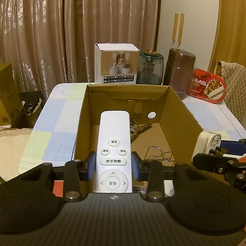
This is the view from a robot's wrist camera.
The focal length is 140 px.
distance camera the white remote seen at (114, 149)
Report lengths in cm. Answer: 15.4 cm.
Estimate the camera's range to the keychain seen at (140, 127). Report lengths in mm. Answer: 389 mm.
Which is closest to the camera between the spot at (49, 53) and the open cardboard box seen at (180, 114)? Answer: The open cardboard box seen at (180, 114).
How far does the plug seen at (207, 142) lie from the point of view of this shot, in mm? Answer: 139 mm.
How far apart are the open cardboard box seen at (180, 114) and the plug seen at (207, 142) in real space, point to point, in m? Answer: 0.172 m.
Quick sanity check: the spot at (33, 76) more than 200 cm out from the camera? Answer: No.
